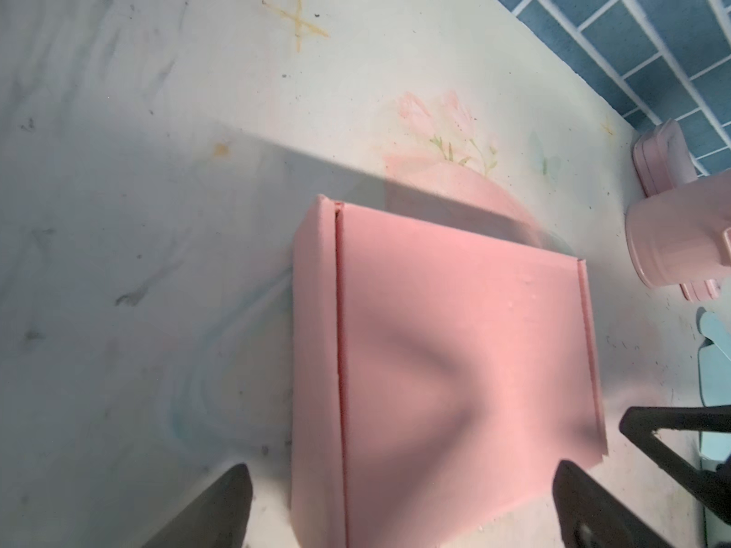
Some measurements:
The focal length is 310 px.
In this picture, the pink paper box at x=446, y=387 is left of the gripper or right?
Answer: The answer is right.
Along the approach axis, how far is the pink paper box ahead of the jaws?
Answer: About 2.8 centimeters along the axis.
